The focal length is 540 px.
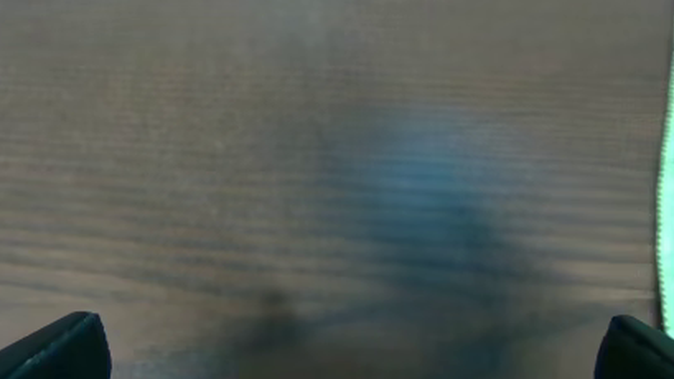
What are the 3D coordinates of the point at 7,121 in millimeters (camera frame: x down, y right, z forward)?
(-29, -139, 225)

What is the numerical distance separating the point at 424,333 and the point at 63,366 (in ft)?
0.421

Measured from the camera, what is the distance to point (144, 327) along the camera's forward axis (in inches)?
7.41

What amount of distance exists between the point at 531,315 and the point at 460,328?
0.027 m

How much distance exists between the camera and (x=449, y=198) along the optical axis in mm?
214

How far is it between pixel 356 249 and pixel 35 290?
0.115 metres

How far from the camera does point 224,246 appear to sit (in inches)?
7.96

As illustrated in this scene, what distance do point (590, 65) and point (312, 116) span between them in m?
0.136

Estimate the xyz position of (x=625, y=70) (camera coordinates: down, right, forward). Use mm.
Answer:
(-57, 138, 248)

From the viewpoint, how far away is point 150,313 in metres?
0.190

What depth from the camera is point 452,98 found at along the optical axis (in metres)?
0.237

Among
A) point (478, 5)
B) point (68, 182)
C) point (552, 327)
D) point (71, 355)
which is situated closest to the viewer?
point (71, 355)

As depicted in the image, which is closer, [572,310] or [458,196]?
[572,310]

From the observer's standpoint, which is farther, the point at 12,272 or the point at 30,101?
the point at 30,101

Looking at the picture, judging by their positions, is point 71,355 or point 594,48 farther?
point 594,48

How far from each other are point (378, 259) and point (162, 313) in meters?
0.079

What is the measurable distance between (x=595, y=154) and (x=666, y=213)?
0.036 meters

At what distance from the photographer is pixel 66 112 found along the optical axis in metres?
0.228

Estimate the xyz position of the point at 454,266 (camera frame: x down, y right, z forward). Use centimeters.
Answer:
(2.8, 4.4, 20.1)

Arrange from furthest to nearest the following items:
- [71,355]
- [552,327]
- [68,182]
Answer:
1. [68,182]
2. [552,327]
3. [71,355]

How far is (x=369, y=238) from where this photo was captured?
0.205 meters

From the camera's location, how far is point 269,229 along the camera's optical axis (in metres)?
0.206

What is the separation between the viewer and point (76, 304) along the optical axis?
0.191 metres
